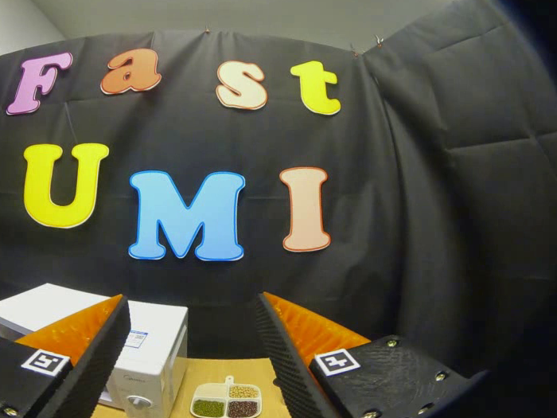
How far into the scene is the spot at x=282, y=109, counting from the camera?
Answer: 33.6 inches
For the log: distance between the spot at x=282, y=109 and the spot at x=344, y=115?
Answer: 10.1 inches
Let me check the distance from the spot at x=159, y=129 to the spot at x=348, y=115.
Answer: 27.7 inches
